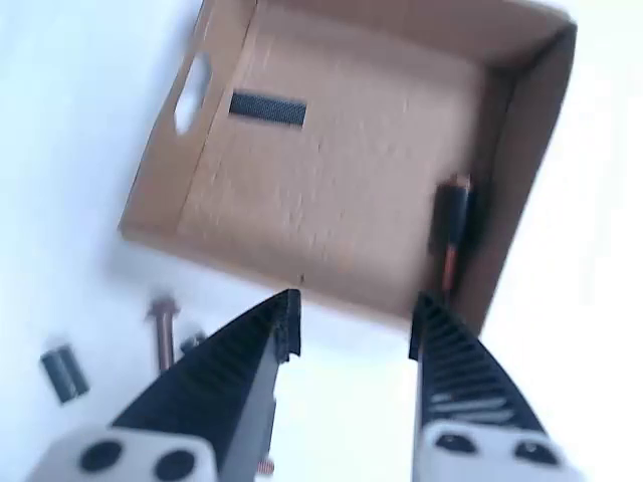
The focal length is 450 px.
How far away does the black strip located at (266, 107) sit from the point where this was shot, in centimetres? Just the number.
29.0
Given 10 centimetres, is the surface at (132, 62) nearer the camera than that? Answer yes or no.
no
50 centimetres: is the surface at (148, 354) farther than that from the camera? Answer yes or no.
no
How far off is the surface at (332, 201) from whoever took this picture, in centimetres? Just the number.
28.5
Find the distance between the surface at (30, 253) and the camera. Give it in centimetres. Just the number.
29.2
